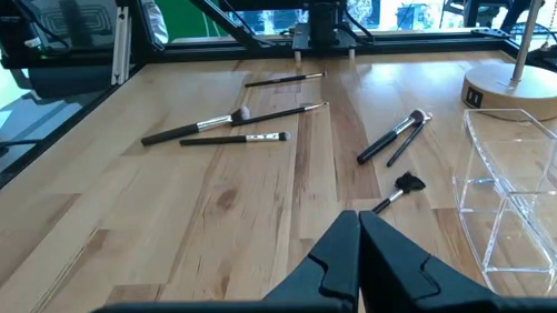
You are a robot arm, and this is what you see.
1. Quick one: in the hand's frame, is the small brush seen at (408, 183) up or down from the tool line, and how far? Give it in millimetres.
down 92mm
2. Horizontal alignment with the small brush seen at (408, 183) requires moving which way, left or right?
right
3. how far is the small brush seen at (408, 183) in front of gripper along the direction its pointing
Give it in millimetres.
238mm
